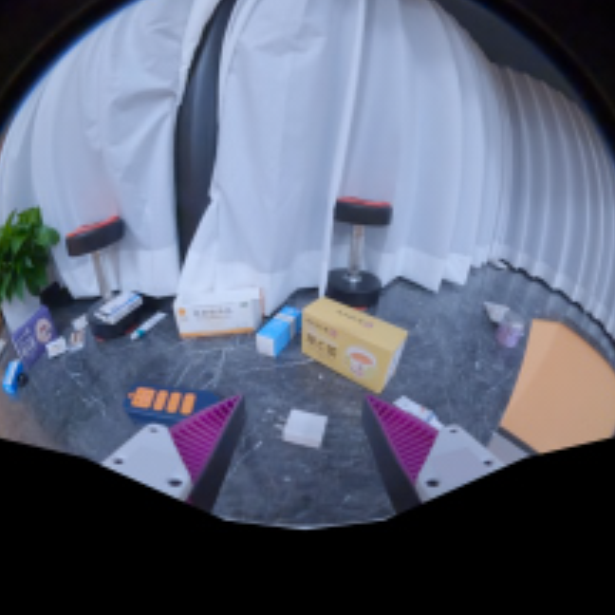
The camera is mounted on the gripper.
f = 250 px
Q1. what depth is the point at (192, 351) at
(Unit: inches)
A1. It's about 18.0 inches away.

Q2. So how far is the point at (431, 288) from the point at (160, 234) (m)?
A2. About 0.784 meters.

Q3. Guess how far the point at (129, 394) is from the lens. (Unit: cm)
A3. That's 29.8 centimeters.

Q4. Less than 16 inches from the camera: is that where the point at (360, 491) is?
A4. yep

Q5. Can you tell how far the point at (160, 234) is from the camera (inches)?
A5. Close to 17.4 inches.

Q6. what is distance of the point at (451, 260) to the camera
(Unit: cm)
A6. 75.7 centimeters, roughly.

